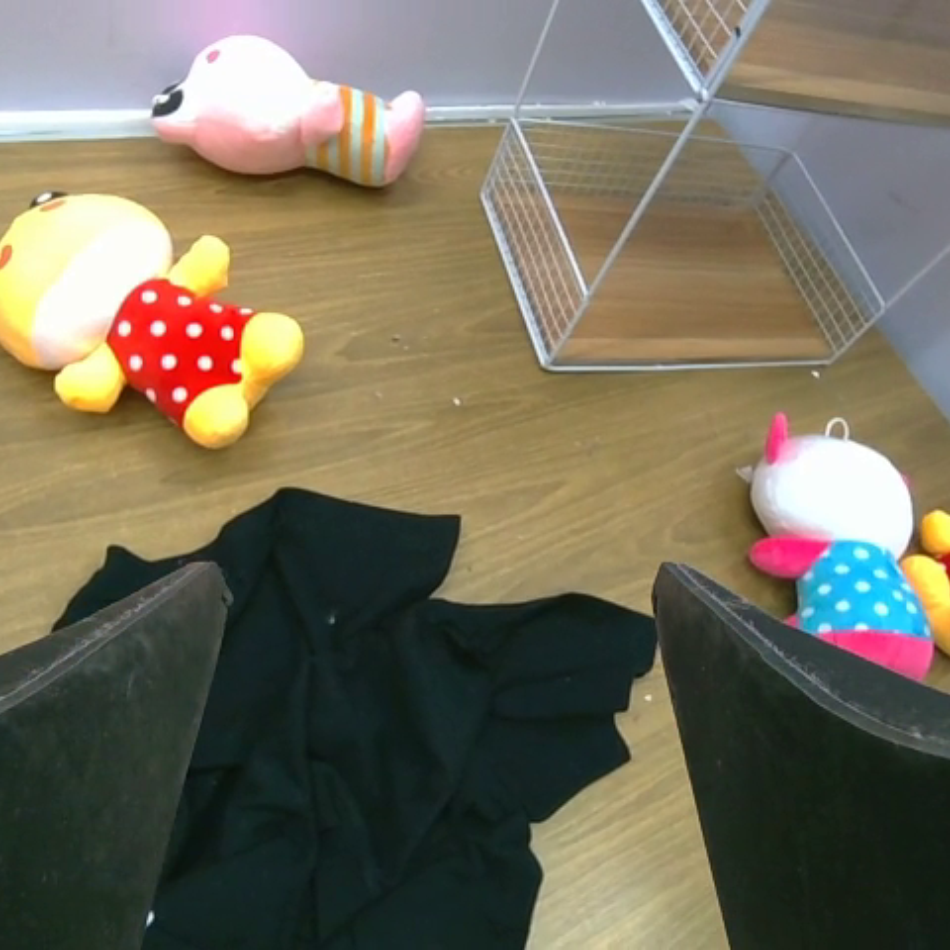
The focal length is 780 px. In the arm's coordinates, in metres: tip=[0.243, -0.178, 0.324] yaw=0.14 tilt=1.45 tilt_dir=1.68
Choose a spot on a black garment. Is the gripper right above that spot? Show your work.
Black garment: pixel (390, 731)
Going straight down, the gripper lands at: (288, 818)
Offset right in the picture ≈ 0.048 m
Offset up in the picture ≈ 0.047 m
Picture right, in the arm's axes = (cos(yaw), sin(yaw)) = (cos(0.14), sin(0.14)) = (0.990, 0.140)
Picture up, in the arm's axes = (-sin(yaw), cos(yaw)) = (-0.140, 0.990)
Move = offset right × picture right + offset up × picture up = 0.048 × (0.990, 0.140) + 0.047 × (-0.140, 0.990) = (0.041, 0.053) m
Target = tip + move = (0.243, -0.178) + (0.041, 0.053) = (0.284, -0.125) m
Length of the move = √(0.041² + 0.053²) = 0.067 m
Lined up (within 0.02 m)? 0.067 ≥ 0.02, so no
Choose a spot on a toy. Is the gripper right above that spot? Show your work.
Toy: pixel (82, 295)
Going straight down, the gripper lands at: (288, 818)
Offset right in the picture ≈ -0.154 m
Offset up in the picture ≈ 0.262 m
Picture right, in the arm's axes = (cos(yaw), sin(yaw)) = (cos(0.14), sin(0.14)) = (0.990, 0.140)
Picture up, in the arm's axes = (-sin(yaw), cos(yaw)) = (-0.140, 0.990)
Move = offset right × picture right + offset up × picture up = -0.154 × (0.990, 0.140) + 0.262 × (-0.140, 0.990) = (-0.189, 0.238) m
Target = tip + move = (0.243, -0.178) + (-0.189, 0.238) = (0.054, 0.060) m
Length of the move = √((-0.189)² + 0.238²) = 0.304 m
Lined up (within 0.02 m)? 0.304 ≥ 0.02, so no
